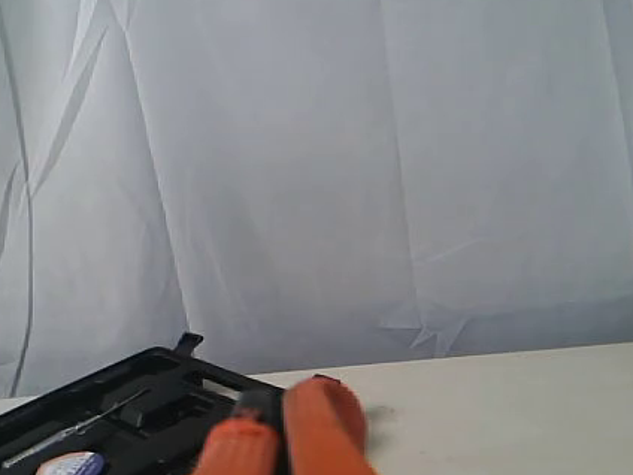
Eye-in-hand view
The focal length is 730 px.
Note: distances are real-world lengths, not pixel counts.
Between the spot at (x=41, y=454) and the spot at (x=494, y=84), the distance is fifty-one centimetres.
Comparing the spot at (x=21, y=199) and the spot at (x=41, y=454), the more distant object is the spot at (x=21, y=199).
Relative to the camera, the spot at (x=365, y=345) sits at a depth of seventy-nine centimetres.
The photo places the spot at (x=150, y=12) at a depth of seventy-one centimetres.
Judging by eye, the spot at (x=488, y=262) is seventy-five centimetres from the camera.
